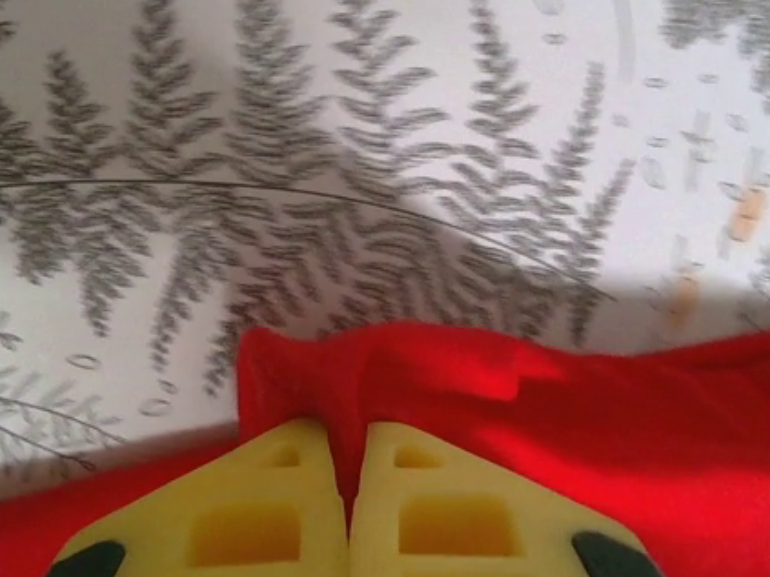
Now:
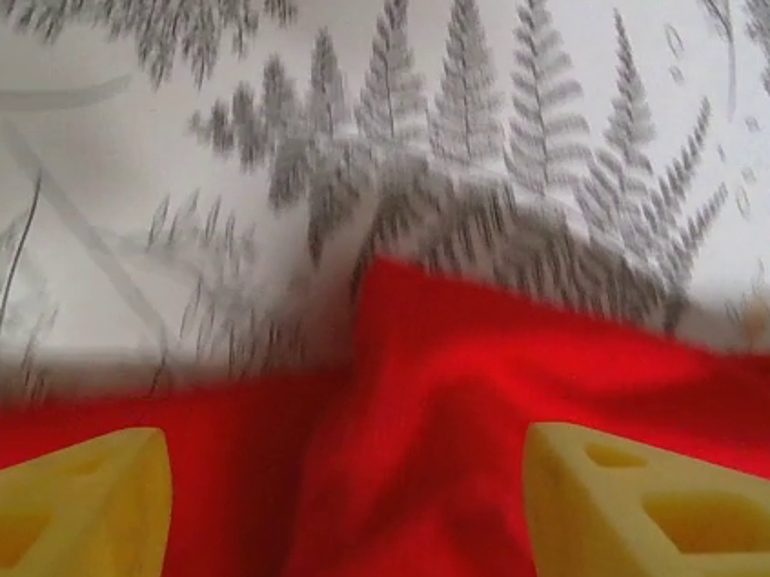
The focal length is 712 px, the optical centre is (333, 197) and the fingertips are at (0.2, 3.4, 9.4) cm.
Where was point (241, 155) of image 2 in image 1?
out of view
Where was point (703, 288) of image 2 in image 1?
[615, 276]
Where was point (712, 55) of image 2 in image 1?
[596, 11]
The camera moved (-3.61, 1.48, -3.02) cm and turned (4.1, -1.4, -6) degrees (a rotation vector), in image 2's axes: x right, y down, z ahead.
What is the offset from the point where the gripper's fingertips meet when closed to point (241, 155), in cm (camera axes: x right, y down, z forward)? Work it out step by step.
Same point in image 1: out of view, so can't triangulate
Depth ≈ 14.0 cm
Right of the camera = (x - centre x) * depth / focal length = (241 - 333) * 14.0 / 712 = -1.8 cm
Down from the camera = (y - centre y) * depth / focal length = (155 - 197) * 14.0 / 712 = -0.8 cm
From the fingertips = (right, down, depth) - fingertips = (-1.8, -0.8, 14.0) - (0.2, 3.4, 9.4) = (-2.0, -4.2, 4.6) cm
If I closed now, would that point be between the fingertips? no
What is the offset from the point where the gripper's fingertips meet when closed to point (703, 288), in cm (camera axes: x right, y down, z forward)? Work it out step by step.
Same point in image 1: (615, 276)
Lens distortion: small
Corrected for the turn = (615, 276) rotated by (-4.1, 1.4, 6) degrees = (626, 360)
Disparity in x = 626 - 703 = -77 px
Pixels from centre = 626 - 333 = 293 px
Depth = (focal length * move right - pixels from centre * move ahead) / disparity = (712 * (-3.61) - 293 * (-3.02)) / (-77) = (-2570.32 - (-884.86)) / (-77) = -1685.46 / (-77) = 21.9 cm
Right of the camera = (x - centre x) * depth / focal length = (703 - 333) * 21.9 / 712 = 11.4 cm
Down from the camera = (y - centre y) * depth / focal length = (288 - 197) * 21.9 / 712 = 2.8 cm
From the fingertips = (right, down, depth) - fingertips = (11.4, 2.8, 21.9) - (0.2, 3.4, 9.4) = (11.2, -0.6, 12.5) cm
If I closed now, would that point be between the fingertips? no
